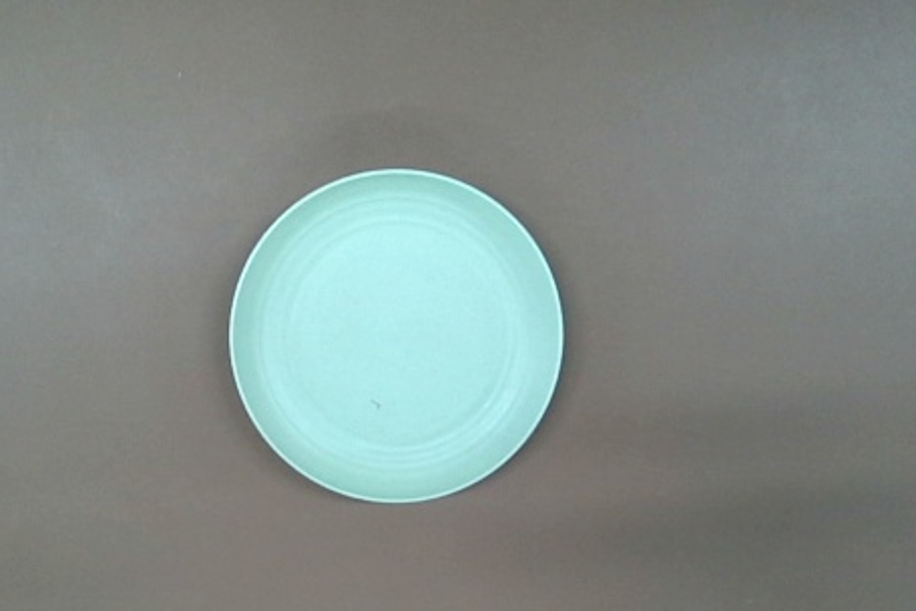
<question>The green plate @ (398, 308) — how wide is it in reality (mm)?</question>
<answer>229 millimeters</answer>
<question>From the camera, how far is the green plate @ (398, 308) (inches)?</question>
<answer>21.4 inches</answer>
